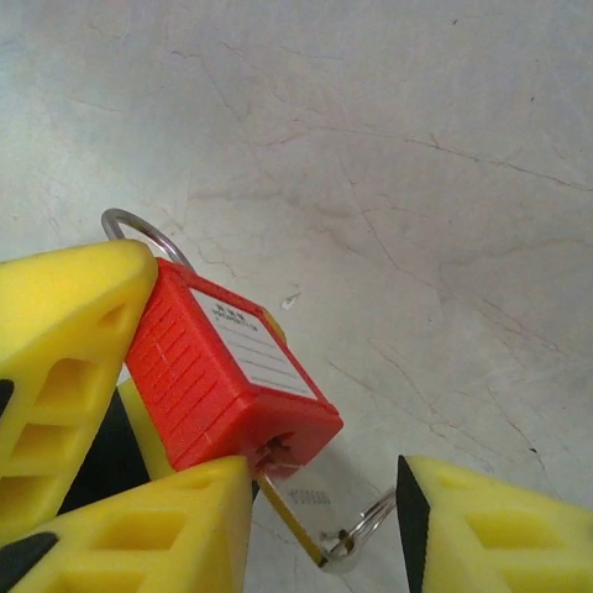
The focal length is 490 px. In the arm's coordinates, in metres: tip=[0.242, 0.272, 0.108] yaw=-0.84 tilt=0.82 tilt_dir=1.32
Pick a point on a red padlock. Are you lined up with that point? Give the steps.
Red padlock: pixel (224, 377)
Where the gripper would land if lowered vertically: (462, 437)
Offset right in the image ~ -0.010 m
Offset up in the image ~ 0.020 m
Image right, in the arm's axes = (cos(yaw), sin(yaw)) = (cos(-0.84), sin(-0.84)) = (0.667, -0.745)
Image up, in the arm's axes = (-sin(yaw), cos(yaw)) = (0.745, 0.667)
Move = offset right * image right + offset up * image up = -0.010 * (0.667, -0.745) + 0.020 * (0.745, 0.667) = (0.008, 0.021) m
Goal = tip + move = (0.242, 0.272) + (0.008, 0.021) = (0.250, 0.293) m
Length of the move = sqrt(0.008**2 + 0.021**2) = 0.022 m
Lined up (within 0.02 m)? 0.022 >= 0.02, so no
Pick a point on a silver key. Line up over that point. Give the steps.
Silver key: pixel (313, 504)
Where the gripper would land if lowered vertically: (462, 437)
Offset right in the image ~ -0.005 m
Offset up in the image ~ -0.006 m
Image right, in the arm's axes = (cos(yaw), sin(yaw)) = (cos(-0.84), sin(-0.84)) = (0.667, -0.745)
Image up, in the arm's axes = (-sin(yaw), cos(yaw)) = (0.745, 0.667)
Move = offset right * image right + offset up * image up = -0.005 * (0.667, -0.745) + (-0.006) * (0.745, 0.667) = (-0.008, 0.000) m
Goal = tip + move = (0.242, 0.272) + (-0.008, 0.000) = (0.234, 0.272) m
Length of the move = sqrt((-0.008)**2 + 0.000**2) = 0.008 m
Already lined up (within 0.02 m)? 0.008 < 0.02, so yes
